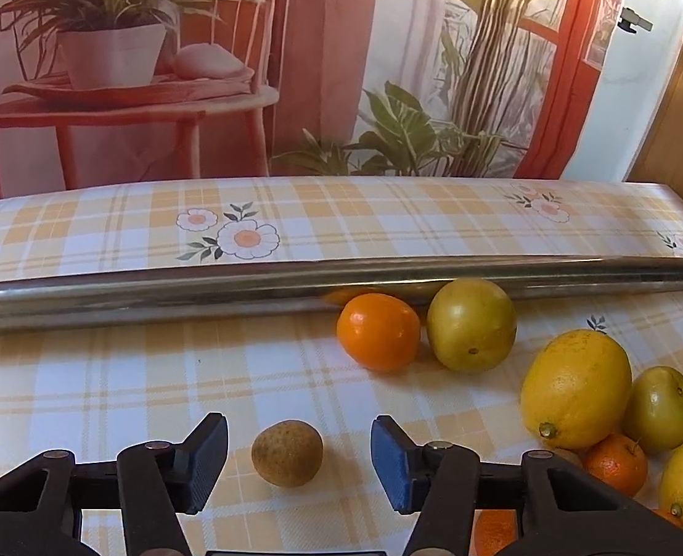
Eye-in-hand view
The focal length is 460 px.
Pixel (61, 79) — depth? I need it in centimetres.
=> 48.1 centimetres
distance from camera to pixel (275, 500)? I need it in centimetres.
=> 16.6 centimetres
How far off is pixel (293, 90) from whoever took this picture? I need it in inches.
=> 23.1 inches
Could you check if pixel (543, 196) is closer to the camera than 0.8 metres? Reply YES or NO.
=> YES
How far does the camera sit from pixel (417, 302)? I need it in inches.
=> 9.3 inches
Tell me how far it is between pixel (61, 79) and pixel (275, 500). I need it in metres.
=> 0.579 metres
